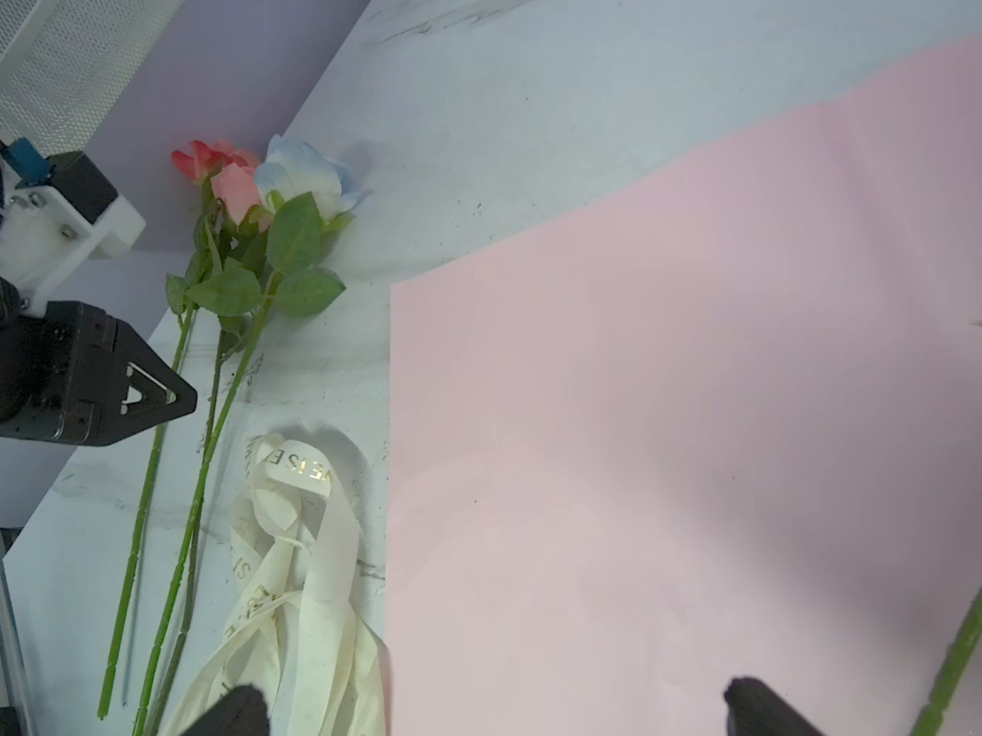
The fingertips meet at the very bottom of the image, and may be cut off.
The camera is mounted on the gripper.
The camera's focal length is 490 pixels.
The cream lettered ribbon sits 304 mm from the camera.
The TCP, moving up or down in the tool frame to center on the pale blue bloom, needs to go 80 mm up.
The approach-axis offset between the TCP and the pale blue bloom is 352 mm.
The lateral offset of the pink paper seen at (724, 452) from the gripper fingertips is 105 mm right.
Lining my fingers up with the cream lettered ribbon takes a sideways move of 122 mm left.
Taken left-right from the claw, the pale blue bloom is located 140 mm left.
